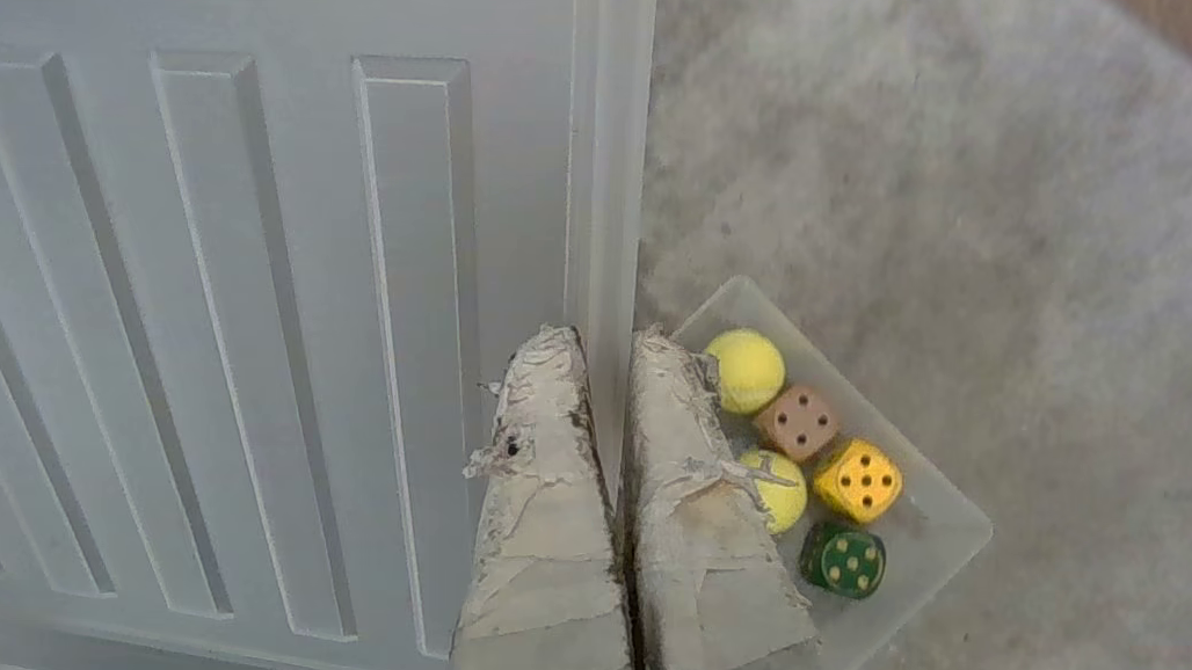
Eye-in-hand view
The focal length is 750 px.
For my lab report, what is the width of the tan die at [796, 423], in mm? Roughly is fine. 53 mm.
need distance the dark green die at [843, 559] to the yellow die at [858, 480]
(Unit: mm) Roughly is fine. 61 mm.
